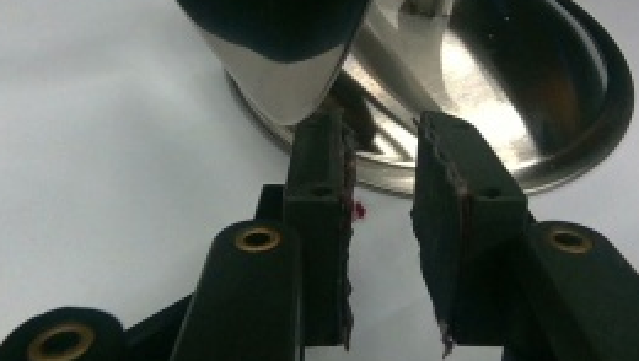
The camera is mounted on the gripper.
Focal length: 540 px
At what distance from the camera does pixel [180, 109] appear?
~17.6 centimetres
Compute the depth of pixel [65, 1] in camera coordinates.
~21.6 centimetres
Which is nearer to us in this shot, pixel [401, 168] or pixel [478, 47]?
Pixel [401, 168]
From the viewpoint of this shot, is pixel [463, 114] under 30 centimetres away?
Yes
